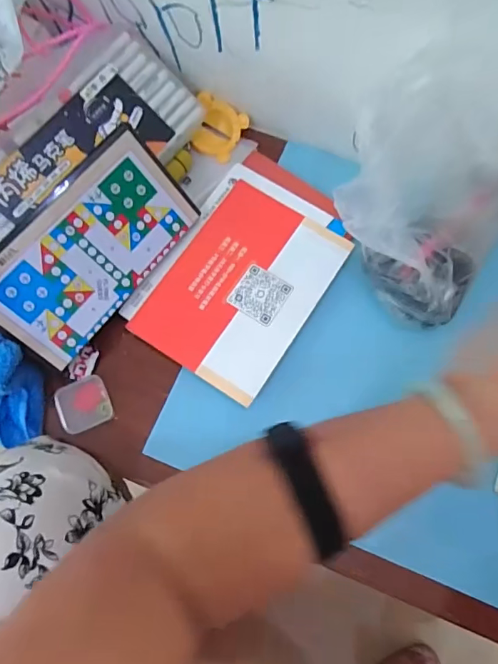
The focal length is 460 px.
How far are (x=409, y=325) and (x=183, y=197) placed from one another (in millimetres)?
258

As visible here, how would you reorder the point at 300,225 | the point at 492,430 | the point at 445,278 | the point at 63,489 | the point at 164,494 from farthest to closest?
the point at 300,225
the point at 445,278
the point at 63,489
the point at 492,430
the point at 164,494

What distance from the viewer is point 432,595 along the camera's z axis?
42.1cm

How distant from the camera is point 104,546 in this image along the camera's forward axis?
220 mm

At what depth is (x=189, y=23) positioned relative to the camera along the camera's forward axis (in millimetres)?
438

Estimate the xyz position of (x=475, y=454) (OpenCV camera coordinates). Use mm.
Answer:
(123, 66, 250)

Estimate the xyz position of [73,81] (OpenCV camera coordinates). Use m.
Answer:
(-0.167, -0.239, 0.439)

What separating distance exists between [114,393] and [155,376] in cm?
4.3

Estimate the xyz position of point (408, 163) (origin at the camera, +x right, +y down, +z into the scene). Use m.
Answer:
(0.137, -0.144, 0.395)

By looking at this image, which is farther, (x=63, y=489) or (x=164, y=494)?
(x=63, y=489)

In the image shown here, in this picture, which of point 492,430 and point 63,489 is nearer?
point 492,430

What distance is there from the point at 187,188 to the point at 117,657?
433 mm

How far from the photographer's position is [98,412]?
433 millimetres

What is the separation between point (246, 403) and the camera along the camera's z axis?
42.7cm

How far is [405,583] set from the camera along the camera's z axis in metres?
0.418

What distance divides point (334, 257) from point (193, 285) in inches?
5.68

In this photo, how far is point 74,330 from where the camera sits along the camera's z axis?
0.425 meters

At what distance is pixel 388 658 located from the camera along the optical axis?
67.8cm

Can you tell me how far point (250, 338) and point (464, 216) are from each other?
22.8 centimetres

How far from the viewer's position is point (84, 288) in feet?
1.401

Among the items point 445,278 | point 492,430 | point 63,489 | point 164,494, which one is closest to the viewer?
point 164,494

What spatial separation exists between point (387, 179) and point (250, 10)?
19.0cm
